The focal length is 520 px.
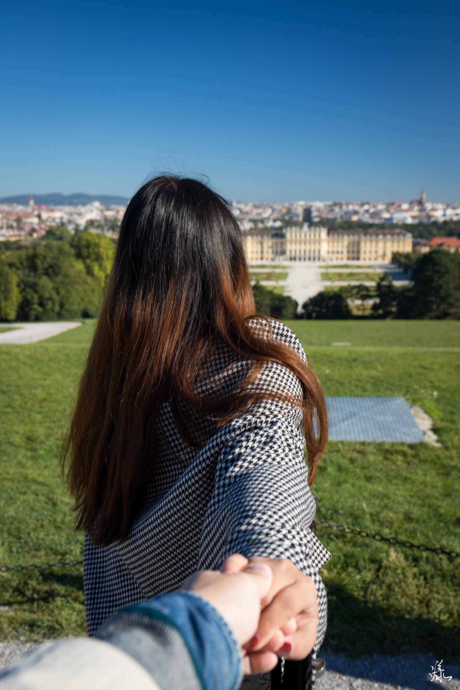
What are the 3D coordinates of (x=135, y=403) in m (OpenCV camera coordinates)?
(-0.21, 0.13, 1.15)

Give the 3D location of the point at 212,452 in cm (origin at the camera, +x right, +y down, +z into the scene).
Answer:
(-3, 20, 98)

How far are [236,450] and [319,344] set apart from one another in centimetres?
1364

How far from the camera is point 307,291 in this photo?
50.8 metres

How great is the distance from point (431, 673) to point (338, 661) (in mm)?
386

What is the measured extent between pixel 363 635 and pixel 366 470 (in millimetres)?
2015

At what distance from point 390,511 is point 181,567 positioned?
295 centimetres

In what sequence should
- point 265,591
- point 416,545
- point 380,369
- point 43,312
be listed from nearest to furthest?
point 265,591 → point 416,545 → point 380,369 → point 43,312

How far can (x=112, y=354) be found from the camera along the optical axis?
125 centimetres

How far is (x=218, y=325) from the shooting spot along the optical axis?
3.79 ft

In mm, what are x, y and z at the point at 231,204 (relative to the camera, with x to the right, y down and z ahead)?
(4, -375, 1377)

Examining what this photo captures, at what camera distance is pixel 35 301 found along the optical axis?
33.1 m

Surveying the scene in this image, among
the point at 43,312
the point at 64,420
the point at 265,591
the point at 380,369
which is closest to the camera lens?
the point at 265,591

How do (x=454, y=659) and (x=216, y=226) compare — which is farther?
(x=454, y=659)

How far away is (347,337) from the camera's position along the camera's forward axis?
17703 mm

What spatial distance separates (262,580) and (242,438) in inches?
13.6

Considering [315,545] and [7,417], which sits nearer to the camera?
[315,545]

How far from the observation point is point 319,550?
1045 mm

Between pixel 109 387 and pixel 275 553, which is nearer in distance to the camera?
pixel 275 553

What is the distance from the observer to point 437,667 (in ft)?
7.34

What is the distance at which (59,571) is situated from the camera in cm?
297

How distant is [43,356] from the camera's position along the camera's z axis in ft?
31.0

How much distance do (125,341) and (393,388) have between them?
6221mm
